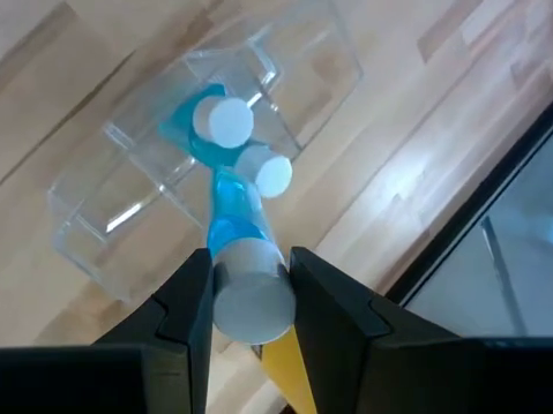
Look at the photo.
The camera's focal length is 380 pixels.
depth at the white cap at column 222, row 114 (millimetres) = 166
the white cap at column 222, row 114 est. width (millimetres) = 27
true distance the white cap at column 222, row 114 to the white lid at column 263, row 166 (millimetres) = 34
